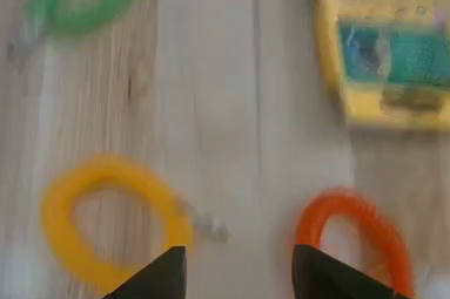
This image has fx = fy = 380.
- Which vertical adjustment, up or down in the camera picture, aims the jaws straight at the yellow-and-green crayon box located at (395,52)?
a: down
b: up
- b: up
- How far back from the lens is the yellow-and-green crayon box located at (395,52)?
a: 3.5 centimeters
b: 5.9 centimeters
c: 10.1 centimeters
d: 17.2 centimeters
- d: 17.2 centimeters
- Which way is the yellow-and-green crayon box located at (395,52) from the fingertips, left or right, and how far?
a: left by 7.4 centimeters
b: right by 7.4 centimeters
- b: right by 7.4 centimeters
